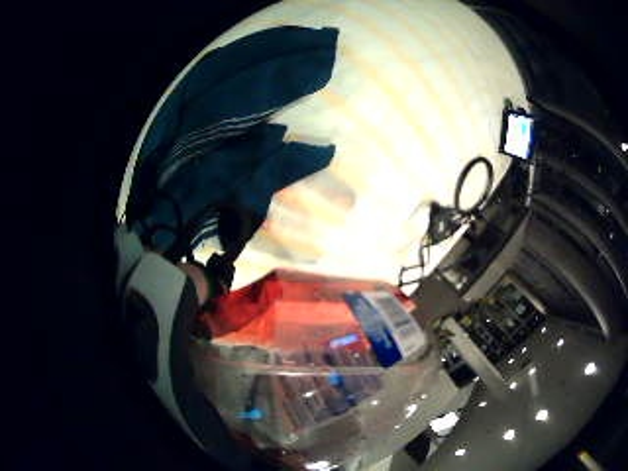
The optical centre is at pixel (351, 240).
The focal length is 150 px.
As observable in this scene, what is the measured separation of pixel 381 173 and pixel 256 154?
0.163 metres

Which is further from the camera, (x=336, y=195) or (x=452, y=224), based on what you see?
(x=452, y=224)

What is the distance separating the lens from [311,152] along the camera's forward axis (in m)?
0.146

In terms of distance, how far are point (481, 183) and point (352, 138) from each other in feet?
1.158

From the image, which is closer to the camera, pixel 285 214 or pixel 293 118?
pixel 293 118

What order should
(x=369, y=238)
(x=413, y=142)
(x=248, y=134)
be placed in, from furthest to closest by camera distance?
(x=369, y=238) → (x=413, y=142) → (x=248, y=134)

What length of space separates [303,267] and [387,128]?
0.255 metres

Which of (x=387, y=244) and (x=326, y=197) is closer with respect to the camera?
(x=326, y=197)

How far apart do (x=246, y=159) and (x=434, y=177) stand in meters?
0.286

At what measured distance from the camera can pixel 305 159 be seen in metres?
0.149

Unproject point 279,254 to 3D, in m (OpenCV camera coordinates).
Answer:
(-0.114, 0.021, 0.221)

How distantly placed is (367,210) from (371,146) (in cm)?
9.5

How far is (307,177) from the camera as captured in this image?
0.565ft

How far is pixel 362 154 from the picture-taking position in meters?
0.176

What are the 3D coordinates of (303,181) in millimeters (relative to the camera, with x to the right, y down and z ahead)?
(-60, -74, 174)

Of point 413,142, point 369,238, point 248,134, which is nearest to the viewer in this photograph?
point 248,134

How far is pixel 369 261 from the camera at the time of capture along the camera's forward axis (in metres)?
0.298

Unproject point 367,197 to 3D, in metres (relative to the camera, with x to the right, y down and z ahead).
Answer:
(0.024, -0.064, 0.215)

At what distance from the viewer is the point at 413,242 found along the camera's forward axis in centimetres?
31.0

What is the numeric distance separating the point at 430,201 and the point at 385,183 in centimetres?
11.4

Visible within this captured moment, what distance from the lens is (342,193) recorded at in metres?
0.199

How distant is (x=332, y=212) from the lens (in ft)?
0.694

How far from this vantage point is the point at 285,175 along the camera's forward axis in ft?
0.496
